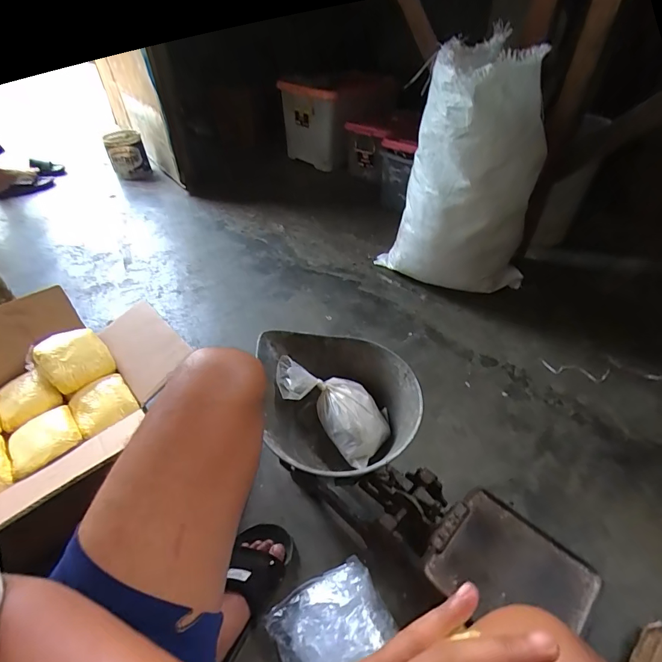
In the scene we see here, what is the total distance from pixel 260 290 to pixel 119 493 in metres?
0.93

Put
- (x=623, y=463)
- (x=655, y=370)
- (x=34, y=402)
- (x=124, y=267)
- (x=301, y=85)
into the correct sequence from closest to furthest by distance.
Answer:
(x=34, y=402)
(x=623, y=463)
(x=655, y=370)
(x=124, y=267)
(x=301, y=85)

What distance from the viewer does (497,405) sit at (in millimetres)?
887

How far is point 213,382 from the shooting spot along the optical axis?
402mm

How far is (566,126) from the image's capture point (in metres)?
1.03

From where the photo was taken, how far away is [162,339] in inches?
29.92

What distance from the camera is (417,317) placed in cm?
109.5

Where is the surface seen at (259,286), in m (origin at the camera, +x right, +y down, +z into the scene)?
(-0.235, -0.148, 1.269)

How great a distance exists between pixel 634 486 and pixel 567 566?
382 millimetres

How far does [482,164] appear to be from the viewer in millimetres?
862

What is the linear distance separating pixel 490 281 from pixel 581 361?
321mm

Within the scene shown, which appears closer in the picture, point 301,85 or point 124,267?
point 124,267

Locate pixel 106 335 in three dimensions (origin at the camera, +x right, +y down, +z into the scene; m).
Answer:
(-0.449, 0.009, 0.772)

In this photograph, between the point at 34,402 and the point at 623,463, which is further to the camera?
the point at 623,463

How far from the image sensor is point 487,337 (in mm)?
1029

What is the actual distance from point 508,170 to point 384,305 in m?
0.47

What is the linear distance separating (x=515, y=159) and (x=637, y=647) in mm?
917

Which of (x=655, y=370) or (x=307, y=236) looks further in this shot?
(x=307, y=236)

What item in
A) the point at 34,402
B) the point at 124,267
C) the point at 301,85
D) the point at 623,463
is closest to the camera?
the point at 34,402

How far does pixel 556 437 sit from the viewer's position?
0.83m

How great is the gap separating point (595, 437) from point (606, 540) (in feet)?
0.72

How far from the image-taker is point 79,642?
0.26 m

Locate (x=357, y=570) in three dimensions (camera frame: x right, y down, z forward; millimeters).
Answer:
(41, 365, 586)
